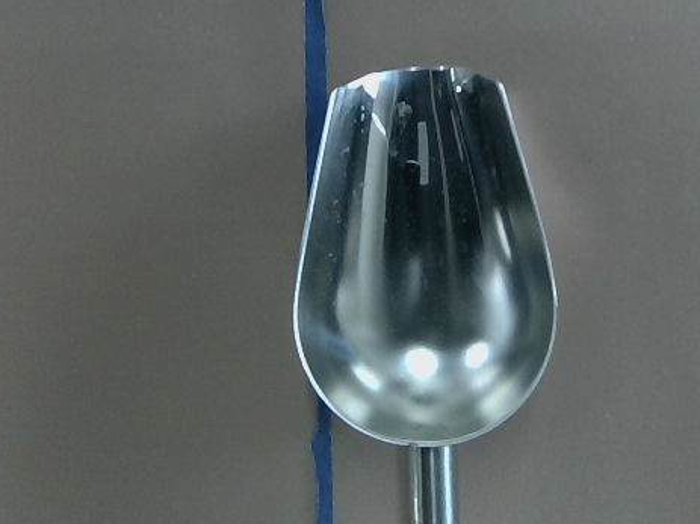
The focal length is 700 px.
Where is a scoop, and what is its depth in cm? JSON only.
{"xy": [427, 293], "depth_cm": 28.1}
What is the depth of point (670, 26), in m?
0.293
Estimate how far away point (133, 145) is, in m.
0.312
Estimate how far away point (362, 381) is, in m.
0.282
